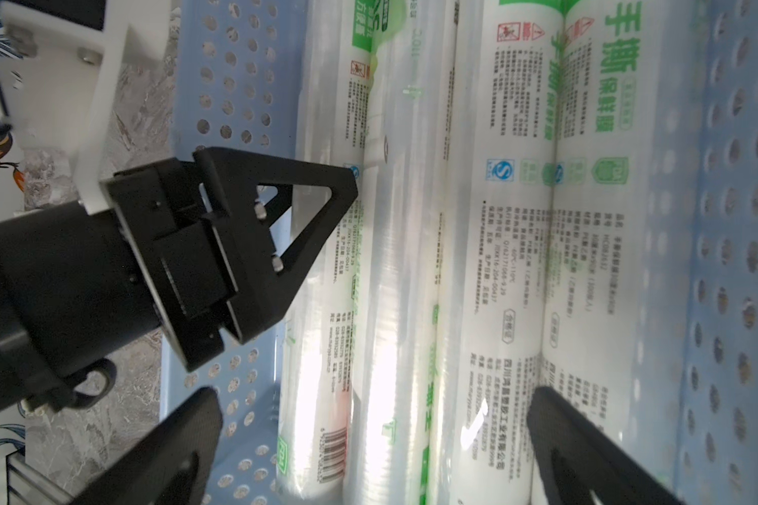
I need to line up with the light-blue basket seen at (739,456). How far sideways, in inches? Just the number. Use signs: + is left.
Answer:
-3.9
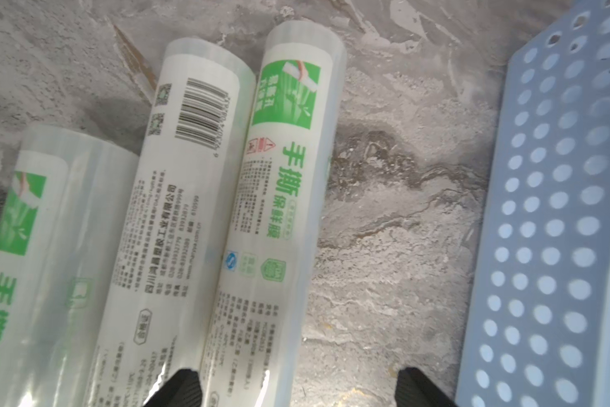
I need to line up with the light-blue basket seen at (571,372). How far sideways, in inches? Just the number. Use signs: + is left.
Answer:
-4.9
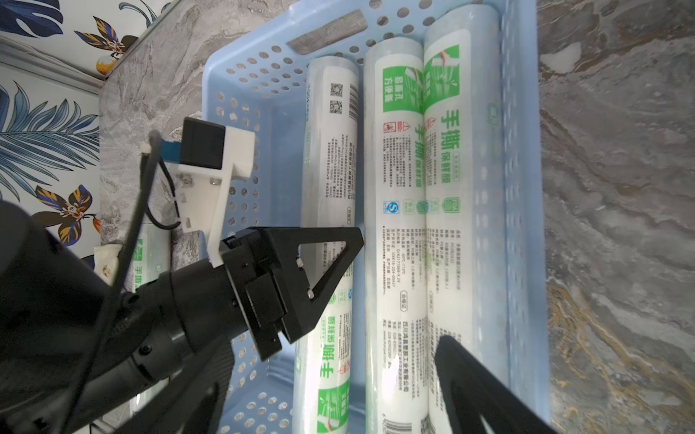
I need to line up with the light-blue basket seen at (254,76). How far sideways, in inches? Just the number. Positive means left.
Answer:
3.4
